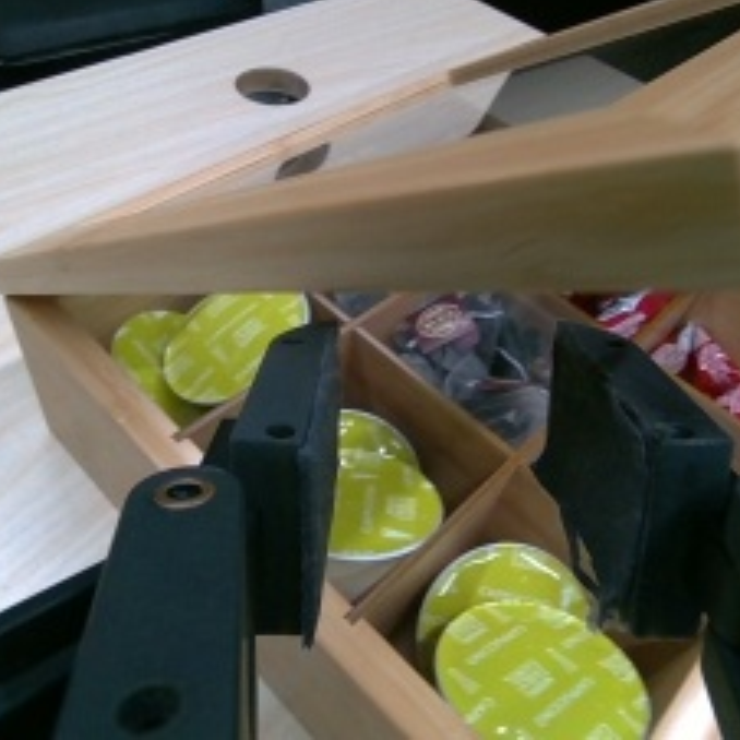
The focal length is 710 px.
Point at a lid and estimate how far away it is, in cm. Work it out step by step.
Location: (538, 679)
Edge pixels: (437, 671), (633, 671)
Apparent size = 633 - 437 = 196 px
Physical size: about 5.2 cm
Depth = focal length * physical size / apparent size = 710 * 5.2 / 196 = 18.8 cm
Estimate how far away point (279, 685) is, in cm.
21.8
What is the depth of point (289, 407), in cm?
8.3
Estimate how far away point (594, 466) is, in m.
0.09
